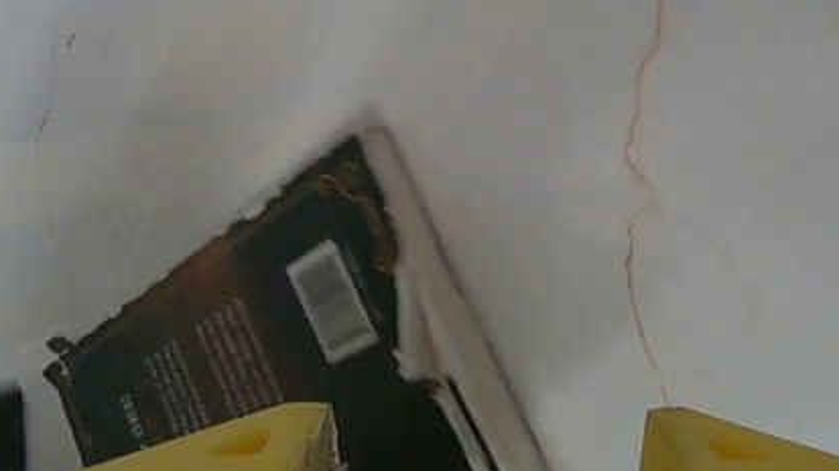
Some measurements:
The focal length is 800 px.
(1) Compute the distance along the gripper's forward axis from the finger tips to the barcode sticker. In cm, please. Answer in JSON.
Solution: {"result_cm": 13.2}
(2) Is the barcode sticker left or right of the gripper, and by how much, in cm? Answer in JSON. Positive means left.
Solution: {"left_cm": 5.0}
